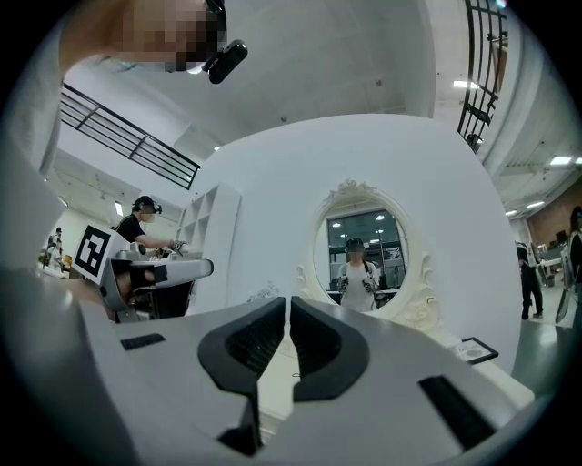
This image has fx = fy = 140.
farther item, the point at (217, 155) vs the point at (222, 110)	the point at (222, 110)
camera-to-point at (324, 324) distance	7 centimeters
distance camera to the point at (285, 116)	370 centimeters
